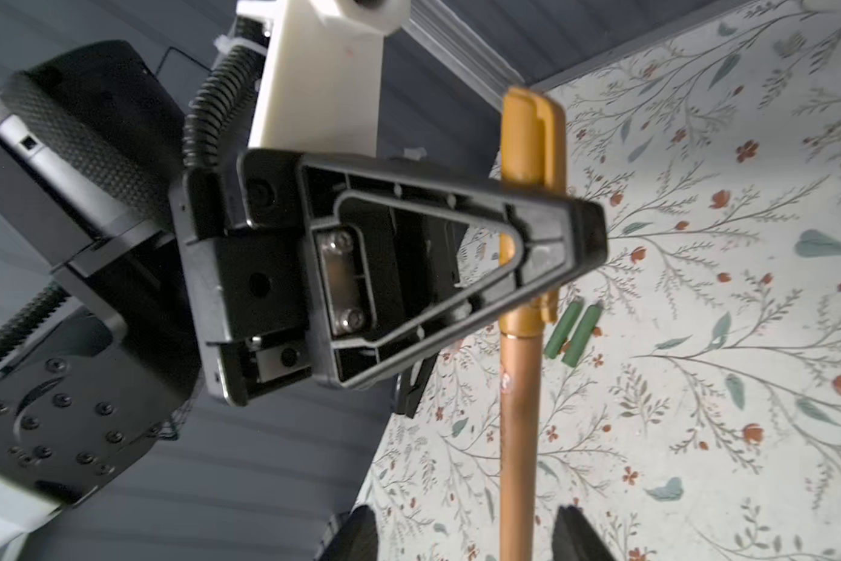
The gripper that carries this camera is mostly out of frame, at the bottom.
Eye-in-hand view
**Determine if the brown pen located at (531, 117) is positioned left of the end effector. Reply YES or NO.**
NO

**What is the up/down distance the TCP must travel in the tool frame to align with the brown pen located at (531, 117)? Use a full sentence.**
In the end effector's frame, the brown pen located at (531, 117)'s up/down displacement from the approach line is 8 cm up.

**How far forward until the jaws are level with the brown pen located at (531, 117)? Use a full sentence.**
Looking down the gripper's axis, the fingertips are behind the brown pen located at (531, 117) by 4 cm.

